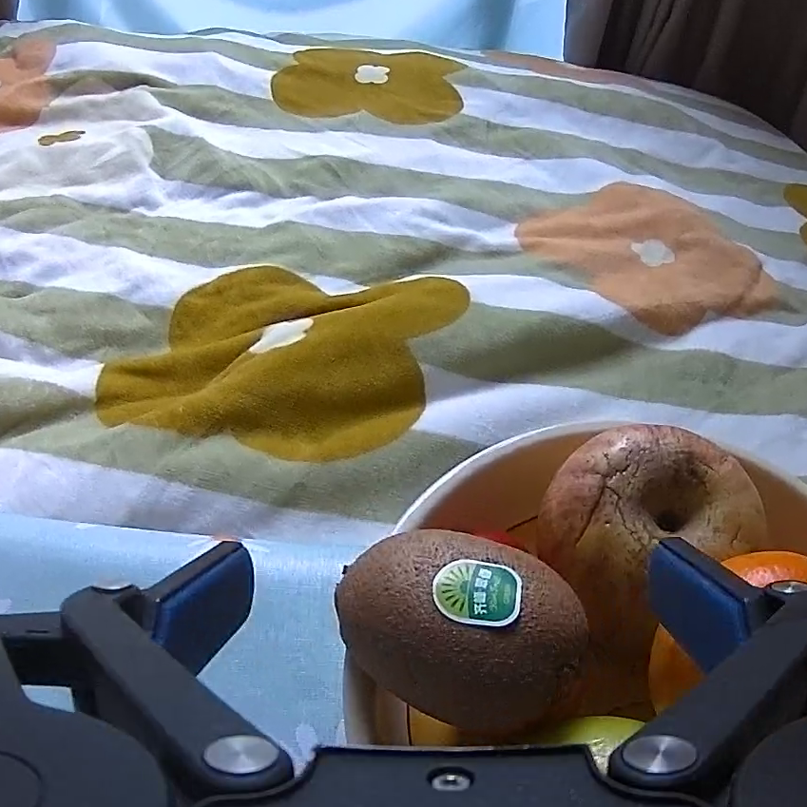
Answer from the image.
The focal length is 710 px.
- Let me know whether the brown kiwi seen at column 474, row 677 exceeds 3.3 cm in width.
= Yep
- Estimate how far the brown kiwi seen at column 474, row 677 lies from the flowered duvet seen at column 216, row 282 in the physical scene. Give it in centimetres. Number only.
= 53.3
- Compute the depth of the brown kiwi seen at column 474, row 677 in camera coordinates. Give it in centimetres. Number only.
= 15.1
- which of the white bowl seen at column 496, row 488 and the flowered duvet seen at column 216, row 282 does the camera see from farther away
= flowered duvet
